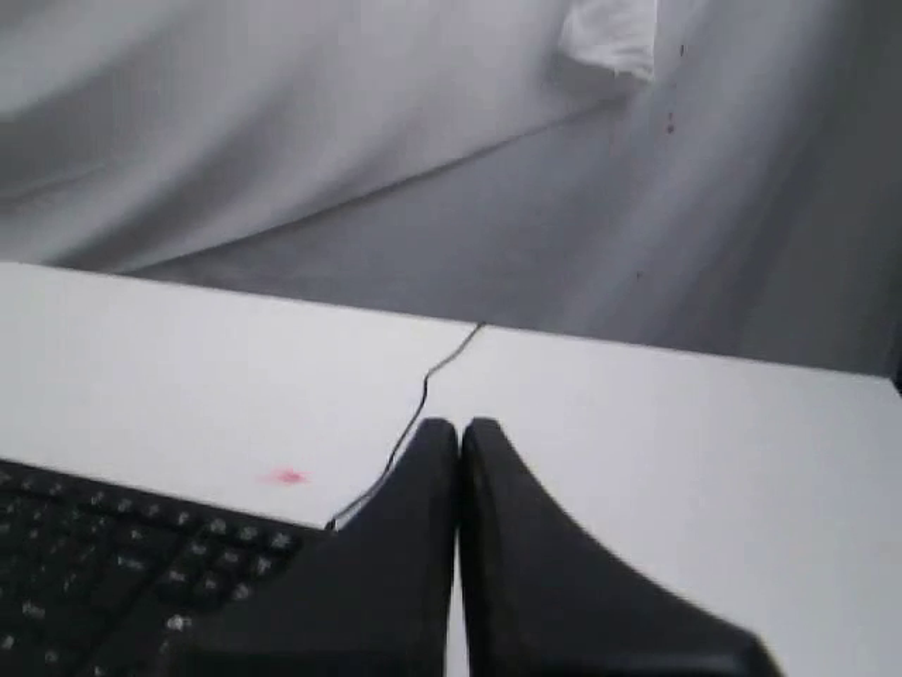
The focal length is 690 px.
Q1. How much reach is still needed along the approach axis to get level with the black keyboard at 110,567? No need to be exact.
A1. For the fingertips to be even with the black keyboard at 110,567, the arm must advance 20 cm.

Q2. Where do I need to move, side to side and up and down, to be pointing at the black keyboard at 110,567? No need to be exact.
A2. Relative to where the gripper currently aims, the black keyboard at 110,567 lies 18 cm to the left and 18 cm down.

